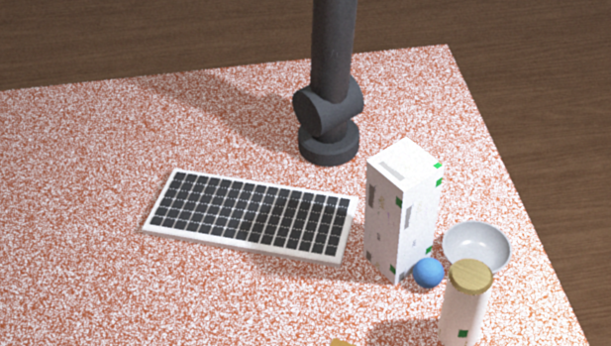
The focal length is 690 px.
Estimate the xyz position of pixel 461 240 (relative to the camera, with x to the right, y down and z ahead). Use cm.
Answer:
(22.8, 9.8, 99.0)

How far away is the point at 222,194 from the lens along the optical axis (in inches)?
41.77

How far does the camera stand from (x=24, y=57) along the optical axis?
2.474 metres

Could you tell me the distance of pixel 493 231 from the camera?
98.0 cm

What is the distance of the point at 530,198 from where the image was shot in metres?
1.914

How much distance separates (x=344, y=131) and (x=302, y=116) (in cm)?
7.3

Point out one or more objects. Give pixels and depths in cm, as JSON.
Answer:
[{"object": "bowl", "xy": [477, 244], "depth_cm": 98.9}, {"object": "ball", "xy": [428, 273], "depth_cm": 91.5}, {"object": "can", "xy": [464, 303], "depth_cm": 79.5}]

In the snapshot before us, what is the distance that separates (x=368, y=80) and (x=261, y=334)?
22.05 inches

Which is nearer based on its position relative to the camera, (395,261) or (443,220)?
(395,261)

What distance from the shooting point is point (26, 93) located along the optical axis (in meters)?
1.280

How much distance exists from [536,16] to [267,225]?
1905 millimetres

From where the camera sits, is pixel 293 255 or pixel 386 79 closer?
pixel 293 255

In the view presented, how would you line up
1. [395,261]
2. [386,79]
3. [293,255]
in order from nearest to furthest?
[395,261] → [293,255] → [386,79]

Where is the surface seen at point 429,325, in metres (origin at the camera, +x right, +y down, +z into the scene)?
(0.165, 0.203, 0.902)

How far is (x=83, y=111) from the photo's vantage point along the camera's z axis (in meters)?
1.239

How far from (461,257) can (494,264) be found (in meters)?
0.047

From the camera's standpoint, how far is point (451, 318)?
0.830 meters

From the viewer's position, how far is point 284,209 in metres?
1.038
